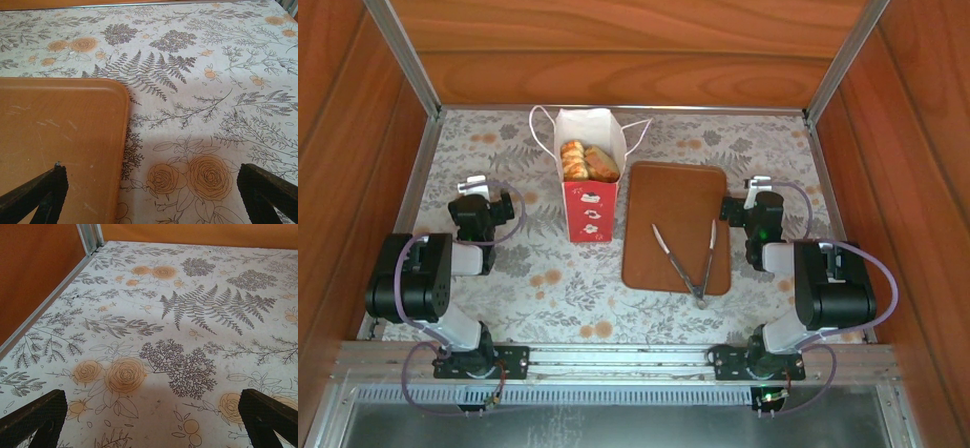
Question: What distance along the pointing axis separates the jaws from the flowered cloth @ (186,317)?
Answer: 148 mm

Question: Sideways distance, fingertips to the flowered cloth @ (186,317)?
Answer: right by 44 mm

